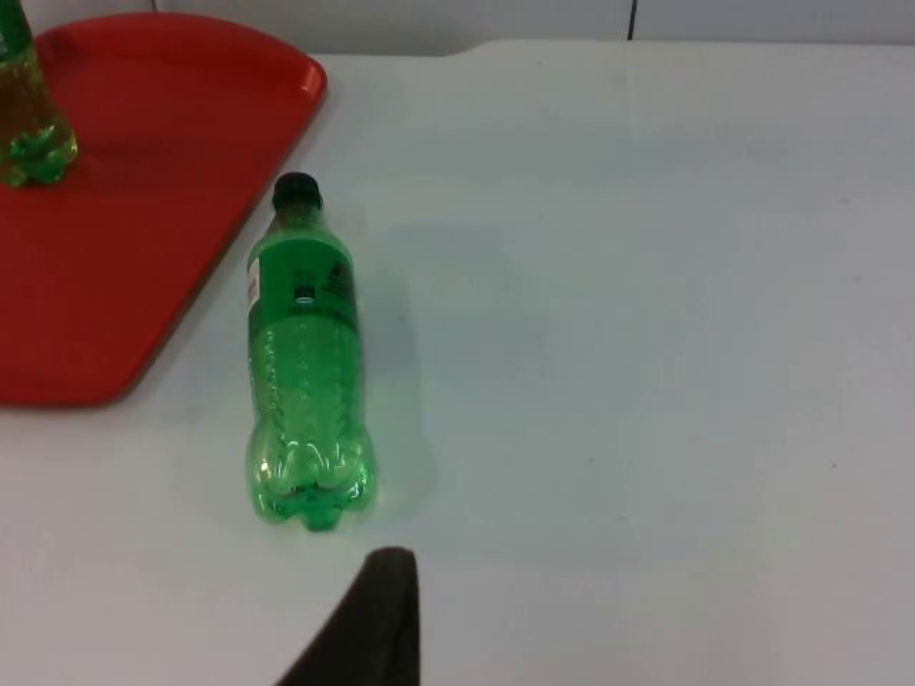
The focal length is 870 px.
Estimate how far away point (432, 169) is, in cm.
62.1
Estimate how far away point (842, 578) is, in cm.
41.4
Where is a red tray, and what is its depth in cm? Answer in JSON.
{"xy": [189, 107], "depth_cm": 66.9}
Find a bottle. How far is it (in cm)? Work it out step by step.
Pixel: (309, 446)
Edges: (249, 351), (360, 351)
Span in the image = 360 - 249 = 111 px
Actual span: about 5.7 cm
Distance from the camera = focal length * actual span / span in the image = 870 * 5.7 / 111 = 44.7 cm
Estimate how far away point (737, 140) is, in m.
0.634
